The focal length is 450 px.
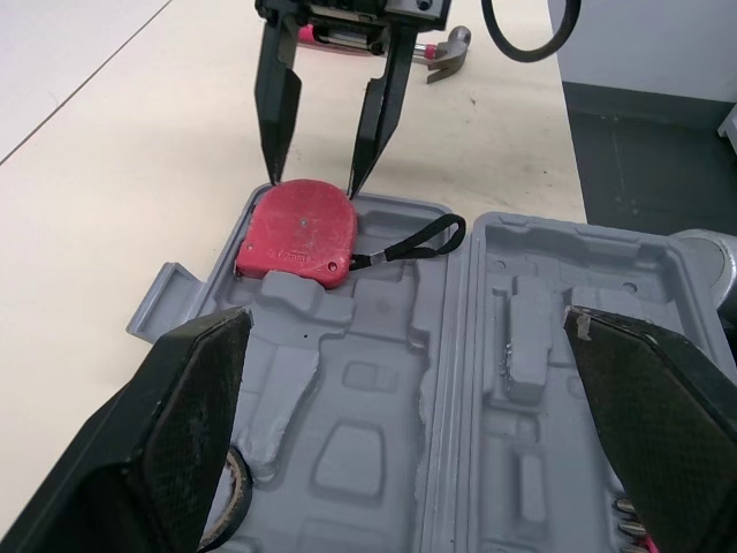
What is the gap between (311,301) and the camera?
220 millimetres

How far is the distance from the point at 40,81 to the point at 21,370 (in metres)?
0.282

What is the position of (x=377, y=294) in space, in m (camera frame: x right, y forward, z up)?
(0.003, 0.235, -0.008)

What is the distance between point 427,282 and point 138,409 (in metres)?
0.178

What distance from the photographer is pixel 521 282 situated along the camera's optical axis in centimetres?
22.8

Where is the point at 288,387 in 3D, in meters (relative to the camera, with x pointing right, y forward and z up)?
(-0.036, 0.193, -0.047)

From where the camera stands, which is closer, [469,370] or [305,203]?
[469,370]

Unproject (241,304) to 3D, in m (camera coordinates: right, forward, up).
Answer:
(-0.067, 0.231, -0.014)

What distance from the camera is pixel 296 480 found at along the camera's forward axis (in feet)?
0.594

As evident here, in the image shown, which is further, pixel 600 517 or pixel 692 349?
pixel 600 517

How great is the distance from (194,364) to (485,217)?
8.22 inches

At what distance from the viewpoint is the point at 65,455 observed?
0.056m

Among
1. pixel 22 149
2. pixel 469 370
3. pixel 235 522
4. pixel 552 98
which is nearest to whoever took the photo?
pixel 235 522

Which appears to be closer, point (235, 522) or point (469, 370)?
point (235, 522)

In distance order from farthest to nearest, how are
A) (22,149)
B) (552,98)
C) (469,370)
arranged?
1. (552,98)
2. (22,149)
3. (469,370)

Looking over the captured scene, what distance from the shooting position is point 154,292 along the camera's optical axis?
200 millimetres

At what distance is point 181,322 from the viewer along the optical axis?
206mm

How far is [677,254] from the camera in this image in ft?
0.786

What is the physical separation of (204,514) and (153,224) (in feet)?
0.788

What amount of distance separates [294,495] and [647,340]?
5.86 inches

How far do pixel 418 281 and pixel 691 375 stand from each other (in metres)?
0.165

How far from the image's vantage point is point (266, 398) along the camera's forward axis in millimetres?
190

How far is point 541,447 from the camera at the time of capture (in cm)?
19.1
